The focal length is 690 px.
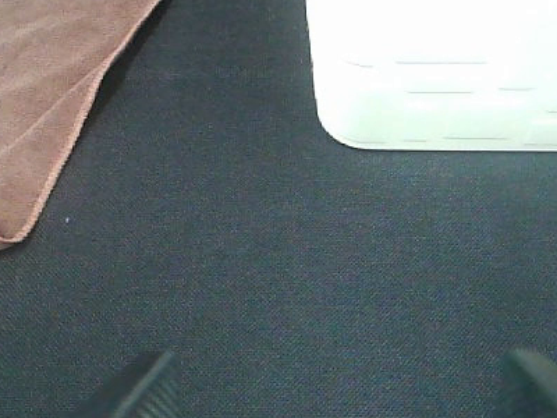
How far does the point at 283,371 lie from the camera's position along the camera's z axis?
0.361 meters

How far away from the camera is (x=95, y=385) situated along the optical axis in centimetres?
36.3

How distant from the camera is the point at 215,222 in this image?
412 millimetres

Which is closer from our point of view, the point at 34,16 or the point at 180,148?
the point at 180,148

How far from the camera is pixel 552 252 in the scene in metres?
0.389

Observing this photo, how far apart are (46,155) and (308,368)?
0.209 m

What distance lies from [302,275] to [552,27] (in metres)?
0.182

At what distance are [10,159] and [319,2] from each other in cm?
21.5

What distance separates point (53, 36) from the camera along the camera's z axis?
1.628ft

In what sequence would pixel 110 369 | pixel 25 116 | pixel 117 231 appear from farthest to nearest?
pixel 25 116 > pixel 117 231 > pixel 110 369

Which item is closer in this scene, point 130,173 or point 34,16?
point 130,173

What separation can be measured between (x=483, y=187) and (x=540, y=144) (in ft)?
0.144

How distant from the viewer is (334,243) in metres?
0.400

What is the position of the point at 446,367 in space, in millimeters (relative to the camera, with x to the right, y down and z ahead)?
(87, 83, 357)

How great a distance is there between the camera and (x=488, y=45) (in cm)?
34.1

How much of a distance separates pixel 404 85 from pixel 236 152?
0.119 meters

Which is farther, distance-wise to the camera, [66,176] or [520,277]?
[66,176]

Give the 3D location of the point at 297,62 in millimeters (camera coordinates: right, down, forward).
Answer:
(13, -100, 477)

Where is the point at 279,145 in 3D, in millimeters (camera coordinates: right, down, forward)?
(1, -40, 440)

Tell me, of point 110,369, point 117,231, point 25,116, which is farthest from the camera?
point 25,116

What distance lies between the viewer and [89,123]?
45.5cm

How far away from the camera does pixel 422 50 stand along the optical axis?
34.8 centimetres
